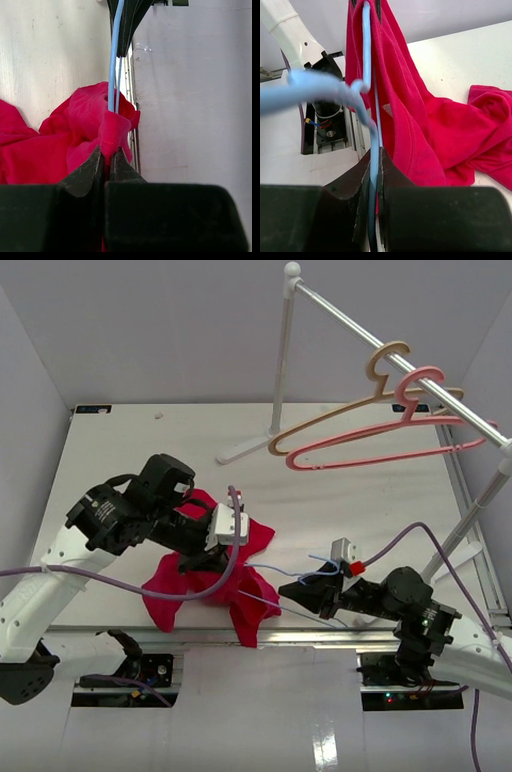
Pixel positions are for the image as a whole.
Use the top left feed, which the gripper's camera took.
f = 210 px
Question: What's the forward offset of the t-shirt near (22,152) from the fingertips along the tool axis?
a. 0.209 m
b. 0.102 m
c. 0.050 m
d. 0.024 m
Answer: b

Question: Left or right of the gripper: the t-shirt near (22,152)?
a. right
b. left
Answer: b

